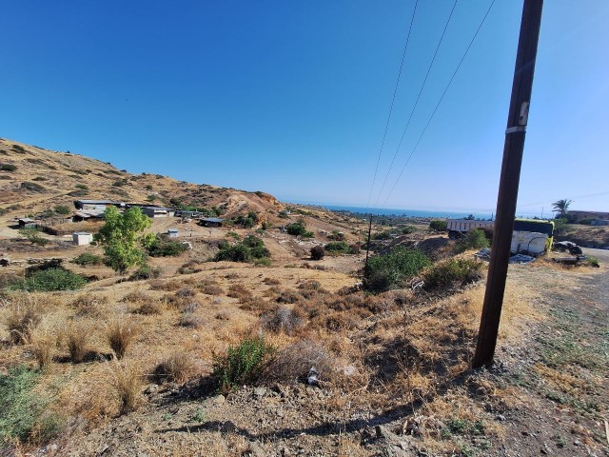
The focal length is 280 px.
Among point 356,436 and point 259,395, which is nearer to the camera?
point 356,436

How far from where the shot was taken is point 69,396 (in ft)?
14.3

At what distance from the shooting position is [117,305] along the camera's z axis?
10.5m

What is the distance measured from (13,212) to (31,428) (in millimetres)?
58904

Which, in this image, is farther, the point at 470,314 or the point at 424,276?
the point at 424,276

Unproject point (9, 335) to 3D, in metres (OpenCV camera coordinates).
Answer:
(-6.78, 2.46, 6.38)

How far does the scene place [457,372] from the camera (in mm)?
4527

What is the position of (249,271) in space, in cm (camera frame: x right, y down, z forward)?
(-512, 405, 2605)

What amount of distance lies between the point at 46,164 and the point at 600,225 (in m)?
129

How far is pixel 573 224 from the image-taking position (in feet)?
171

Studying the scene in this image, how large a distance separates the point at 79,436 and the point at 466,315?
285 inches

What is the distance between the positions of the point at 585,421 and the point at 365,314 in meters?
7.22

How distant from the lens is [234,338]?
751cm

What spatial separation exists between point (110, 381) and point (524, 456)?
5.82 m

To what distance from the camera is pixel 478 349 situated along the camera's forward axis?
457cm

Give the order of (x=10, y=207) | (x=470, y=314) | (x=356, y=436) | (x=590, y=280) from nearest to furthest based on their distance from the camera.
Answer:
(x=356, y=436)
(x=470, y=314)
(x=590, y=280)
(x=10, y=207)

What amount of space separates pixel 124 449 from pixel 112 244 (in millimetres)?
22836

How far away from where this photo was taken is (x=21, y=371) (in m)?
4.00

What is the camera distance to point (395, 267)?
17734mm

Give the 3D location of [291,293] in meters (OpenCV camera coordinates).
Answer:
(-0.75, 3.82, 16.30)

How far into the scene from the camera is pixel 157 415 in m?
3.89

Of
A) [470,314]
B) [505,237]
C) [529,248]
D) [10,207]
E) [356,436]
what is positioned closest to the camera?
[356,436]

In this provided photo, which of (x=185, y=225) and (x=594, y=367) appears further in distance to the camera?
(x=185, y=225)
